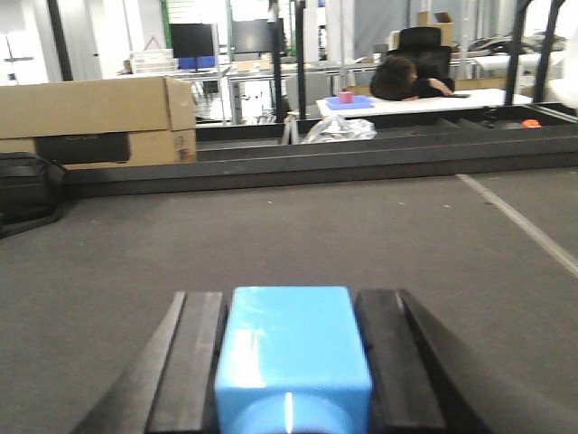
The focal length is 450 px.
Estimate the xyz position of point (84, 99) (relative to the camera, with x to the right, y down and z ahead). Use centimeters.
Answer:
(-49.4, -24.8, 109.0)

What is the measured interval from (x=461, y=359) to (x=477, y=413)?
18 millimetres

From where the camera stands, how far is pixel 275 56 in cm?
196.5

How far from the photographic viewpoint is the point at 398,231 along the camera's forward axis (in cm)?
84.6

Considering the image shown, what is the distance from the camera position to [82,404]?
0.49 metres

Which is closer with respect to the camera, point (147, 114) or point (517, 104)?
point (147, 114)

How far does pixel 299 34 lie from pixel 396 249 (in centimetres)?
142.4

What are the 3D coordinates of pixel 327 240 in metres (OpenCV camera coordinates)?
(0.073, 0.071, 0.831)

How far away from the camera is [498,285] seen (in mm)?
659

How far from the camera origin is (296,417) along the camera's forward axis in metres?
0.07

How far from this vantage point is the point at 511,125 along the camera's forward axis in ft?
6.12

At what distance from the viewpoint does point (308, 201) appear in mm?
1022

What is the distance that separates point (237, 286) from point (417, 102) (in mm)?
1896

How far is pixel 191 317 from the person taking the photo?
97mm

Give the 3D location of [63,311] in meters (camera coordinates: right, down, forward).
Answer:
(-0.337, 0.164, 0.674)

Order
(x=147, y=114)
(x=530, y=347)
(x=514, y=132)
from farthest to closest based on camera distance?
1. (x=514, y=132)
2. (x=147, y=114)
3. (x=530, y=347)

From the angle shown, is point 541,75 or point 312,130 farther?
point 541,75

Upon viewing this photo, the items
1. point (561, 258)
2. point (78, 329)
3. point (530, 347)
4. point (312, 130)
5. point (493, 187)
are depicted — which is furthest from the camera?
point (312, 130)

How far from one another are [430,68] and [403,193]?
172.2 cm

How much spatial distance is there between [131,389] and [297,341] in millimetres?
31

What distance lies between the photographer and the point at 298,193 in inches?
42.18

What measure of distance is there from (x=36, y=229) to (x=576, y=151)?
4.233 ft

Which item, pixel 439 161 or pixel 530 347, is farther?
pixel 439 161
